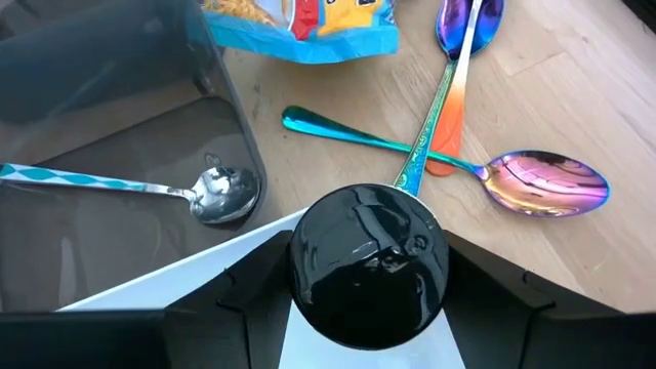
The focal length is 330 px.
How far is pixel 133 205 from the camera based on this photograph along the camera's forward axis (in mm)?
217

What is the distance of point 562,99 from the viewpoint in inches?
9.04

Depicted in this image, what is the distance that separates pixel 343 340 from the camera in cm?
8.7

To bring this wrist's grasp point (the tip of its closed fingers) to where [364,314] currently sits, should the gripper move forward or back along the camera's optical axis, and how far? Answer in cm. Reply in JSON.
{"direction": "back", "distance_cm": 2.4}

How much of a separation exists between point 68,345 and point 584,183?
9.11 inches

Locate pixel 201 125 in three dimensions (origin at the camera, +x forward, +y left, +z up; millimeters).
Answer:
(234, 91, 43)

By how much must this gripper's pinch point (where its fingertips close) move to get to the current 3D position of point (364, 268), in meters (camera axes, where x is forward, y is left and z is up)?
(-0.025, 0.002, -0.002)

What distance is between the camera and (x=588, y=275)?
0.194 metres

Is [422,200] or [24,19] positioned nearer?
[422,200]

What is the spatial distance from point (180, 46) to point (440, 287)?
0.205 m

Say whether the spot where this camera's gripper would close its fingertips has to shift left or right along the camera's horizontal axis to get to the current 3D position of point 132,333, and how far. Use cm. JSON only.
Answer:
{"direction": "left", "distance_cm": 3.1}

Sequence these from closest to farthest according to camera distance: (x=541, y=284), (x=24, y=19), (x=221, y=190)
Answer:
(x=541, y=284)
(x=221, y=190)
(x=24, y=19)

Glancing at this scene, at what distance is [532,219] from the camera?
0.206m

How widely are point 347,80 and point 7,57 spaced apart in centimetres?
19.6

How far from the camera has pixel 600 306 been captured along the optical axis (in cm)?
5.9

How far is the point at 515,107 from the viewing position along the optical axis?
230 mm

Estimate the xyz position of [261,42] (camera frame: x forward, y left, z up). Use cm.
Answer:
(19.2, 3.9, 8.4)

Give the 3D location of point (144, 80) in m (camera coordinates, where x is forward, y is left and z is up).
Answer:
(0.223, 0.126, 0.072)

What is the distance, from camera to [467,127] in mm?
226

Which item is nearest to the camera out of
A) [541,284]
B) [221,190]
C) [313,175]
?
[541,284]

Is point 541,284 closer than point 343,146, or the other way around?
point 541,284

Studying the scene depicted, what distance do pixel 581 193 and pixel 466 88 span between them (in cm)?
10.0

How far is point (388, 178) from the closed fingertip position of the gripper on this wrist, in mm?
115

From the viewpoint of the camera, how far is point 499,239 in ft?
0.665

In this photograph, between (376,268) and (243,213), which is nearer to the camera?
(376,268)

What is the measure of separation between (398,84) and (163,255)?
196 millimetres

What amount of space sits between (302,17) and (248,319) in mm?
180
